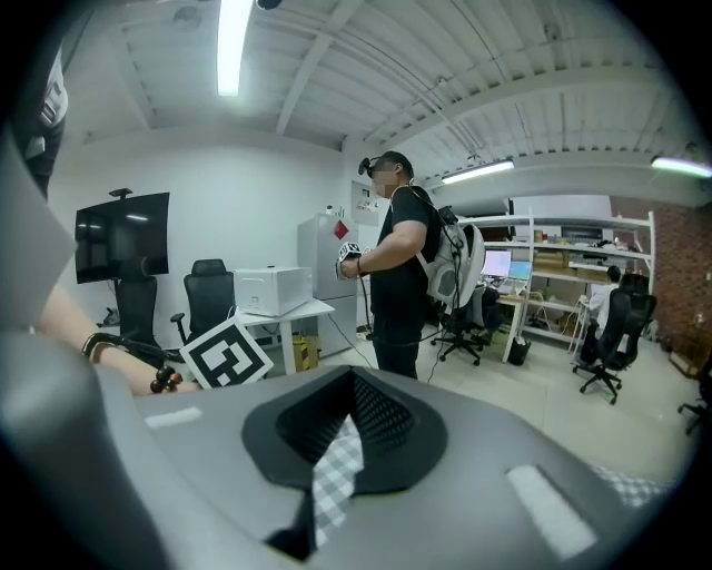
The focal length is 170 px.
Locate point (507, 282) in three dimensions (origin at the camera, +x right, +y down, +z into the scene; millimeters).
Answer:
(1726, -13, 1529)

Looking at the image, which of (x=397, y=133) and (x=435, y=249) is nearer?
(x=435, y=249)

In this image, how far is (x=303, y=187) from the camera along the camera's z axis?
180.9 centimetres

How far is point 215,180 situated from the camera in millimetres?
1331

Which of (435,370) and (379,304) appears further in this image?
(435,370)

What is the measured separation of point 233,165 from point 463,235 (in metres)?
2.24

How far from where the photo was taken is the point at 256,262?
65.30 inches

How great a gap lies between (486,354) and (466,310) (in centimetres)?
67.4

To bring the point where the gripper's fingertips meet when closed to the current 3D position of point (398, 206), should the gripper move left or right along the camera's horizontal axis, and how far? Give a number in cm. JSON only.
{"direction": "right", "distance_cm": 17.3}

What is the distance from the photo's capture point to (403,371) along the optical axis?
28.75 inches

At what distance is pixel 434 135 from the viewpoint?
1753mm

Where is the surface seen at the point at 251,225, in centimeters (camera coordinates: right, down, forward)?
(-110.1, -61.9, 159.4)

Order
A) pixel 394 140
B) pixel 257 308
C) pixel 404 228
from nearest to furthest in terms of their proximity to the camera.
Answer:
pixel 404 228 → pixel 257 308 → pixel 394 140

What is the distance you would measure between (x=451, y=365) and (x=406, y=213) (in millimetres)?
1520

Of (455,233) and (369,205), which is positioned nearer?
(455,233)

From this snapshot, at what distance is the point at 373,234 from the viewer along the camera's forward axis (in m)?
2.25

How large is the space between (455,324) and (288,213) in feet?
6.88

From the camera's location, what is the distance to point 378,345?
0.74 meters

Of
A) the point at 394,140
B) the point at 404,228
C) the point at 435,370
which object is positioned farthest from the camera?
the point at 394,140

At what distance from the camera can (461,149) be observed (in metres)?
1.92

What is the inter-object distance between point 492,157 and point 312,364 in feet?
12.10

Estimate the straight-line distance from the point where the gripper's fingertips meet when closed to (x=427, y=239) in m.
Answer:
0.63

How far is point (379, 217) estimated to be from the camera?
7.514ft

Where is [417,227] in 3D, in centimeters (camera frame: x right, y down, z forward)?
(21.4, -19.1, 54.5)

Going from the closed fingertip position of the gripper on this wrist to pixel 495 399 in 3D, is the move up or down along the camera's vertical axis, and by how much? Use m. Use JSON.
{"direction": "down", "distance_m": 0.824}

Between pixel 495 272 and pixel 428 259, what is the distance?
1915 mm

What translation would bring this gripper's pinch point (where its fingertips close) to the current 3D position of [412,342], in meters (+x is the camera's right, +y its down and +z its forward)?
(0.259, 0.208, 0.598)
